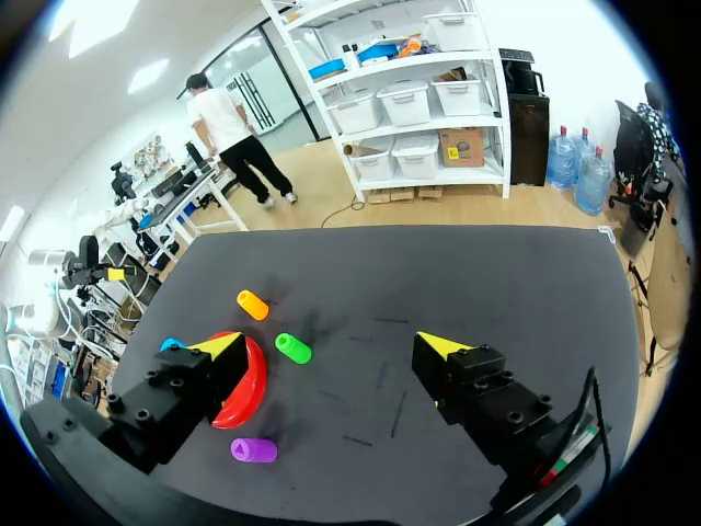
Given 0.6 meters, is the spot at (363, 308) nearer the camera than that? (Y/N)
Y
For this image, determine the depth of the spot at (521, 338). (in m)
0.197
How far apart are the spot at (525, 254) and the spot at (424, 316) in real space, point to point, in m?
0.185
